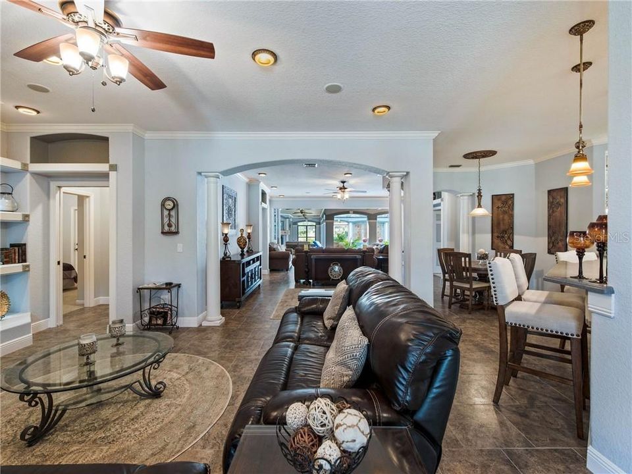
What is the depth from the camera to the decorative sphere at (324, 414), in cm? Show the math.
Opposite edges: (322, 397), (322, 436)
Physical size across the line of sight ≈ 11.4 cm
Size in pixels = 436 - 397 = 39 px
Focal length ≈ 280 px
Depth = focal length · physical size / size in pixels = 280 · 11.4 / 39 = 81.8 cm
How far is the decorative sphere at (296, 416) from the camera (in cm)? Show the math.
Opposite edges: (295, 402), (295, 430)
Physical size across the line of sight ≈ 8.7 cm
Size in pixels = 430 - 402 = 28 px
Depth = focal length · physical size / size in pixels = 280 · 8.7 / 28 = 87.0 cm
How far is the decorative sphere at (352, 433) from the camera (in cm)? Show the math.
Opposite edges: (351, 408), (351, 452)
Physical size across the line of sight ≈ 12.2 cm
Size in pixels = 452 - 408 = 44 px
Depth = focal length · physical size / size in pixels = 280 · 12.2 / 44 = 77.6 cm
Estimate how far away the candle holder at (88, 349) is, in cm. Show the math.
Opposite edges: (87, 333), (87, 365)
Physical size across the line of sight ≈ 23.6 cm
Size in pixels = 365 - 333 = 32 px
Depth = focal length · physical size / size in pixels = 280 · 23.6 / 32 = 206.5 cm
